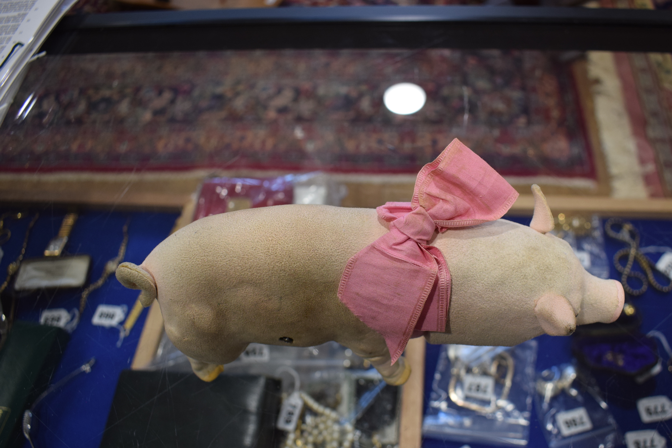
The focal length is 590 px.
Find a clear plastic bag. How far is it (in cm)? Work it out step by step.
Location: (482, 394)
Edge pixels: (423, 430), (534, 362)
Size in the image = sqrt((534 - 423)**2 + (430 - 362)**2) = 130 px
Actual size ~ 10.5 cm
Distance = focal length * actual size / size in the image = 590 * 10.5 / 130 = 47.7 cm
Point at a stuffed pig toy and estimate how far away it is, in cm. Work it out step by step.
Location: (372, 276)
Edge pixels: (124, 283), (618, 283)
Size in the image = 618 - 124 = 494 px
Actual size ~ 26.5 cm
Distance = focal length * actual size / size in the image = 590 * 26.5 / 494 = 31.6 cm
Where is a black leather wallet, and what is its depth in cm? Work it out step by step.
Location: (192, 436)
Edge pixels: (103, 434), (278, 436)
Size in the image = sqrt((278 - 103)**2 + (436 - 434)**2) = 175 px
Actual size ~ 11.7 cm
Distance = focal length * actual size / size in the image = 590 * 11.7 / 175 = 39.4 cm
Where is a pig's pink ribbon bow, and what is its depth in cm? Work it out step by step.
Location: (406, 253)
Edge pixels: (370, 328), (477, 156)
Size in the image = sqrt((477 - 370)**2 + (328 - 156)**2) = 203 px
Actual size ~ 10.8 cm
Distance = focal length * actual size / size in the image = 590 * 10.8 / 203 = 31.4 cm
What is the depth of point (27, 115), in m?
0.459
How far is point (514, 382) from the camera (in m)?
0.476
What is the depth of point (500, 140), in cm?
59.8
